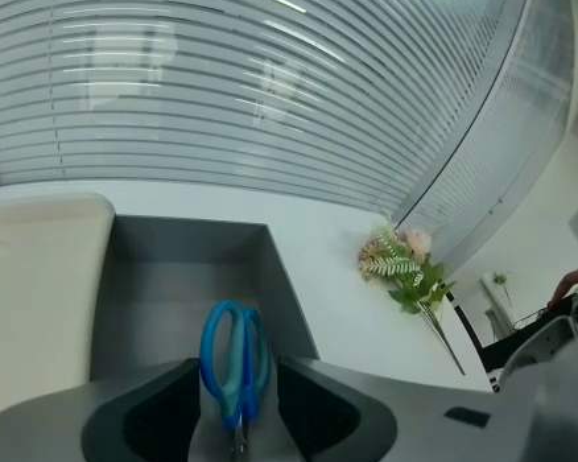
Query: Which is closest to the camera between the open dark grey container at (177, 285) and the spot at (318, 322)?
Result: The open dark grey container at (177, 285) is closer.
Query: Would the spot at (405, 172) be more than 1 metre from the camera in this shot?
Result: No.
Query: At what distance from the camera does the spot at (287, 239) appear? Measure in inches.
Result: Roughly 11.7 inches from the viewpoint.
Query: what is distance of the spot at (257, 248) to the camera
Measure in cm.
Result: Maybe 18.6 centimetres.
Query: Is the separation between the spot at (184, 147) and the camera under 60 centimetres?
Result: Yes.
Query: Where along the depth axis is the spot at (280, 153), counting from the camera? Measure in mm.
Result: Maybe 381 millimetres.
